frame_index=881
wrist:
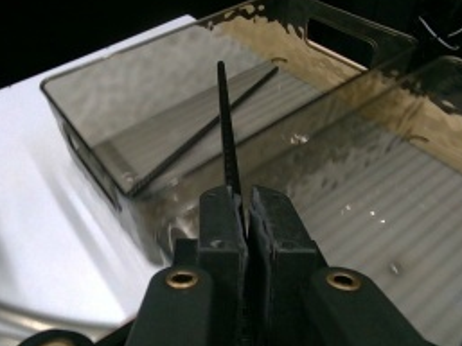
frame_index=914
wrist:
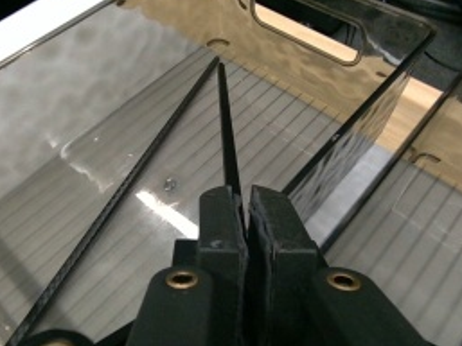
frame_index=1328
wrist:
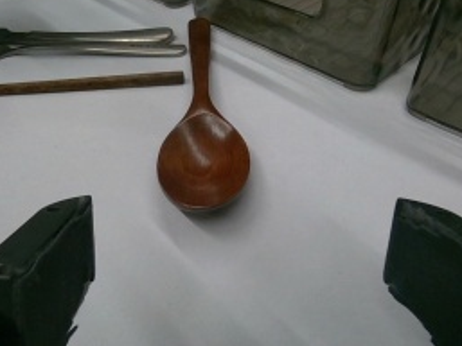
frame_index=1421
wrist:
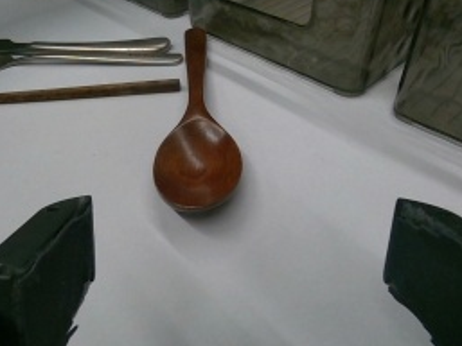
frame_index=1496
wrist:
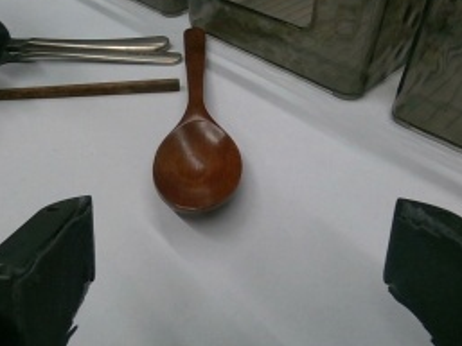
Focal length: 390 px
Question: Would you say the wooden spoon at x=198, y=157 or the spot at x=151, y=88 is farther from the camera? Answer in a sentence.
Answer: The spot at x=151, y=88 is further.

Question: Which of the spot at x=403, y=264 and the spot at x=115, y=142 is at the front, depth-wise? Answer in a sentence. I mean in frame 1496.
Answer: It looks like the spot at x=403, y=264 is nearer.

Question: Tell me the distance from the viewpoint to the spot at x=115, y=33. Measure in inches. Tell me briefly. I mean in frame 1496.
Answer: Maybe 12.1 in.

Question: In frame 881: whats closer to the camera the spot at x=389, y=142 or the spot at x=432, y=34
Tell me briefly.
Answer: The spot at x=389, y=142, I think.

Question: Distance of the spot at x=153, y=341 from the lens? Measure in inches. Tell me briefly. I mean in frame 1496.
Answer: Maybe 5.2 in.

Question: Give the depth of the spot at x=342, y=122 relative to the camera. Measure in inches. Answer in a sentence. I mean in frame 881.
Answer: I'd estimate 10.2 in.

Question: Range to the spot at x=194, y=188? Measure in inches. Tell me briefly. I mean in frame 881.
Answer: Looks like 9.0 in.

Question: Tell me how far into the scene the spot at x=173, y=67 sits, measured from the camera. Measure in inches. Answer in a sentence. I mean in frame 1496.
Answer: The depth is 10.4 in.

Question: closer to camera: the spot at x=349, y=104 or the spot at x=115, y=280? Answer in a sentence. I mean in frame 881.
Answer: The spot at x=115, y=280 is in front.

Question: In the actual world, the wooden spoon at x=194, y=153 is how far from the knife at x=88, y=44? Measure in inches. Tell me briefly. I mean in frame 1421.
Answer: Estimated: 6.3 in.

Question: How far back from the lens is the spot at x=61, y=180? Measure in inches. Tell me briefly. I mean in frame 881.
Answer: Maybe 12.8 in.

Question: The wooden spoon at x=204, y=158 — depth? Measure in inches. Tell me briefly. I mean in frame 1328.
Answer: Approximately 6.9 in.

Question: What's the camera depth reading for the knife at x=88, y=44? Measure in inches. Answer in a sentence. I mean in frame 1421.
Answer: It's roughly 11.3 in from the lens.

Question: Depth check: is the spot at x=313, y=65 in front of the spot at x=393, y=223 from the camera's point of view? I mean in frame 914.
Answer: no

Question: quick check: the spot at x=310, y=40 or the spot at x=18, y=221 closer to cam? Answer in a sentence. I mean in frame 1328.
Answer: The spot at x=18, y=221 is nearer.

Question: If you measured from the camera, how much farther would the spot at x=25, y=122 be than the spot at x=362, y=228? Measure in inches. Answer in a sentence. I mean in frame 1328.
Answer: The spot at x=25, y=122 is farther by 2.3 in.

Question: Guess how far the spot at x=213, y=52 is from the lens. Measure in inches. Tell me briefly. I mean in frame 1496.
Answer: 10.9 in from the camera.

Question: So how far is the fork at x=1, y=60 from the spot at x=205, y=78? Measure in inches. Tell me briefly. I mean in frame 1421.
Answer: ~6.3 in

